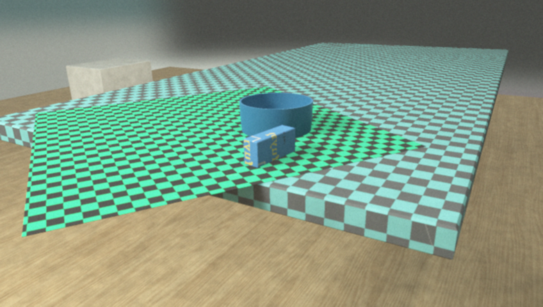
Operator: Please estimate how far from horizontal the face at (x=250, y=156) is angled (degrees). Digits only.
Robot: 90
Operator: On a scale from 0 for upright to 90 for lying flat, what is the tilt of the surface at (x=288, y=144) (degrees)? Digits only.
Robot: 0
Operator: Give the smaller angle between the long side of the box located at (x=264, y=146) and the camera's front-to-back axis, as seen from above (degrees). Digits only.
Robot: 41
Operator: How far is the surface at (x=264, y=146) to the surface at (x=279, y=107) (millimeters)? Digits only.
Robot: 179
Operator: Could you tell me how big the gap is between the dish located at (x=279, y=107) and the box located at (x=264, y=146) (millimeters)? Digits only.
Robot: 30
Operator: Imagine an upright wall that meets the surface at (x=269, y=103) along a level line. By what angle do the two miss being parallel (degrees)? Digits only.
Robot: 2
